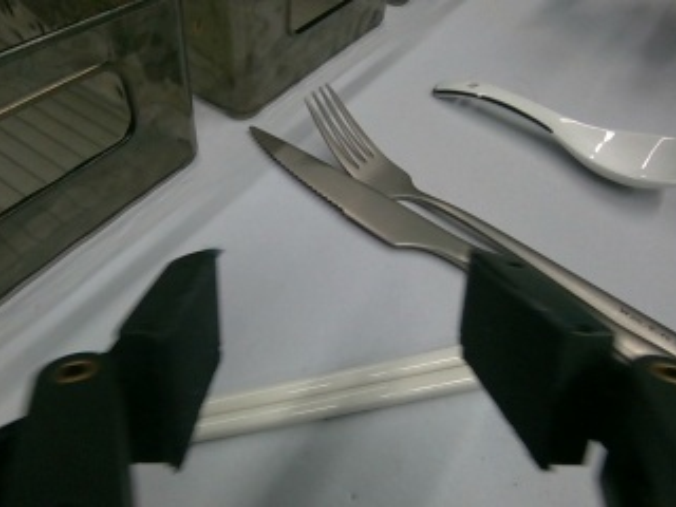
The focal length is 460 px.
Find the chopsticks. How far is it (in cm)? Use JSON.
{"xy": [330, 387], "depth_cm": 15.4}
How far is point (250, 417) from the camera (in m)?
0.146
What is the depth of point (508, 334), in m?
0.078
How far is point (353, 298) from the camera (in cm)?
17.6
